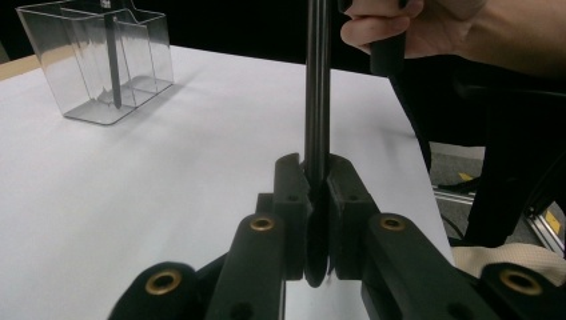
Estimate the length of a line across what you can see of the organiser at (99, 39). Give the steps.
Real span ≈ 13.1 cm
Edge pixels: (42, 68), (169, 52)
Apparent span = √((169 - 42)² + (68 - 52)²) = 128 px
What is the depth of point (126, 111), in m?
0.309
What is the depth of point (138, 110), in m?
0.323
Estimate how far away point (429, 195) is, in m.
0.255
